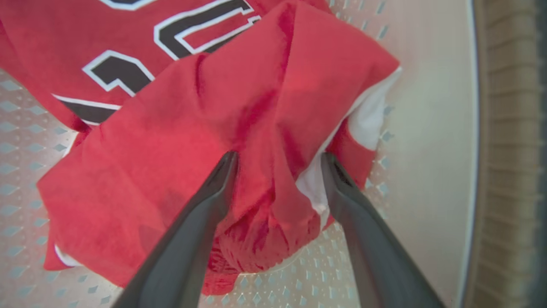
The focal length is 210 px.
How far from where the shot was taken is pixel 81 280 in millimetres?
130

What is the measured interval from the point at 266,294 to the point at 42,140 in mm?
189

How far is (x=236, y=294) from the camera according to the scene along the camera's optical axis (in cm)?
16.6

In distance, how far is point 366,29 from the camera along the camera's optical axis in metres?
0.134

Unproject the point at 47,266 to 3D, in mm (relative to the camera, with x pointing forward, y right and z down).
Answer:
(117, -137, 73)

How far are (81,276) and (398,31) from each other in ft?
0.808

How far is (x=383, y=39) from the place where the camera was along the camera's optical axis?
0.397 feet

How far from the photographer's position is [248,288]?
17.0 centimetres

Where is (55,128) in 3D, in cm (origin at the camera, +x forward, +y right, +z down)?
(12.9, -14.1, -1.2)

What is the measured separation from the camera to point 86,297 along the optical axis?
12.7 centimetres

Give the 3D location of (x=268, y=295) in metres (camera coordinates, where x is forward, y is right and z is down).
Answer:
(0.164, -0.004, 0.118)

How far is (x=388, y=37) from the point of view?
0.384ft

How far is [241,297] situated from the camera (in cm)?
16.5

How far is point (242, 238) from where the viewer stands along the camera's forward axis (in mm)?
109
